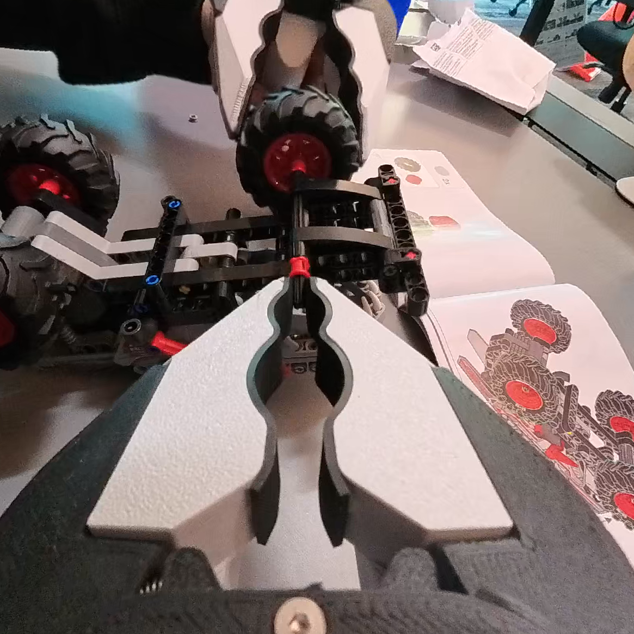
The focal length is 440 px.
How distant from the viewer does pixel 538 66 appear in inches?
22.24

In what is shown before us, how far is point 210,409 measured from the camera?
0.270 ft

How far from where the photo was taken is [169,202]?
18.9 centimetres

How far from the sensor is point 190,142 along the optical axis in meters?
0.379

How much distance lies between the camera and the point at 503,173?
43.9 centimetres

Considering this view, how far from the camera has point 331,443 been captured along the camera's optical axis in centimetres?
7.7

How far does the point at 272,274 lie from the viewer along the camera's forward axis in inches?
6.39

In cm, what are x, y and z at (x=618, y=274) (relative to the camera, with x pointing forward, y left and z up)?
(35.6, -23.5, 3.3)

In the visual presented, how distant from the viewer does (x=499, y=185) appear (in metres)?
0.420

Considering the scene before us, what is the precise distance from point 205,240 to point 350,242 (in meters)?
0.065

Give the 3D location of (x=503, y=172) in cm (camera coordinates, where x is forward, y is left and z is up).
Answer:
(43.8, -18.0, 14.0)

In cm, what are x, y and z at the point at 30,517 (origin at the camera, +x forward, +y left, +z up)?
(6.2, 4.3, -3.0)

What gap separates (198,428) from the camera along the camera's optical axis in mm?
78

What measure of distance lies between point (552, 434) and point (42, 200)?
10.61 inches

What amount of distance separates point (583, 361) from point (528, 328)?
1.46 inches

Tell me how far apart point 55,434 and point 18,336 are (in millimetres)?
68
